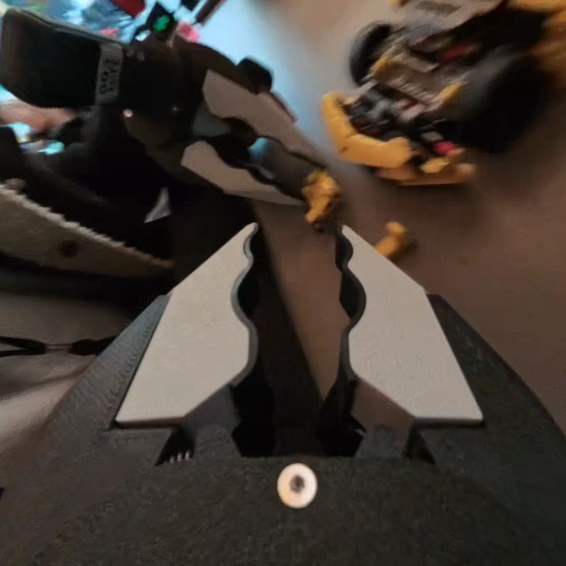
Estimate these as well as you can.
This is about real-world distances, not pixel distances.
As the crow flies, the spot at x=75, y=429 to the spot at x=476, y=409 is 7.7 cm.
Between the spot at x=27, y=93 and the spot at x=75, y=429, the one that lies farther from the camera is the spot at x=27, y=93.
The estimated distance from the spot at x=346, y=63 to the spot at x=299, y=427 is 28.7 cm.
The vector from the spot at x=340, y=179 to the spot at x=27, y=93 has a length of 18.6 cm.
